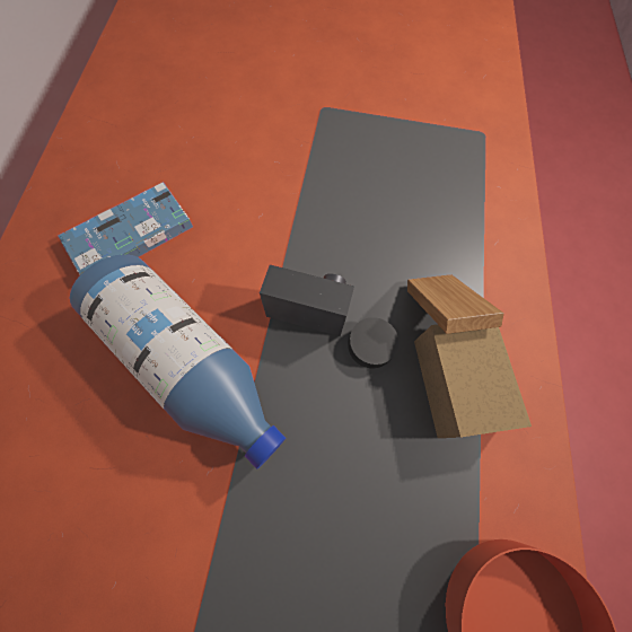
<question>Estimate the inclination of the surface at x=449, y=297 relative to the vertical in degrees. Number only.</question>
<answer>47</answer>
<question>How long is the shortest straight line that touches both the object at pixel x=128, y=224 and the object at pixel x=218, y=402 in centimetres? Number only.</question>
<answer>3</answer>
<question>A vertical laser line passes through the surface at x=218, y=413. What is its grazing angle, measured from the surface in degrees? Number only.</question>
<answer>60</answer>
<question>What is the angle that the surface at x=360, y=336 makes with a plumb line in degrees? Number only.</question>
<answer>90</answer>
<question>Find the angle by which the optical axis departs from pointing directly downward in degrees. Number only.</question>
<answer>20</answer>
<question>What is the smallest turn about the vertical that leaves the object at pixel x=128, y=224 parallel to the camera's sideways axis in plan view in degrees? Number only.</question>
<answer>36</answer>
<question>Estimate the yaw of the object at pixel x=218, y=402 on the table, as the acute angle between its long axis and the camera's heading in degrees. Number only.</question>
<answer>51</answer>
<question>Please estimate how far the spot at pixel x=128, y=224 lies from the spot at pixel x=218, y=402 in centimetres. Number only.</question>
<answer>22</answer>
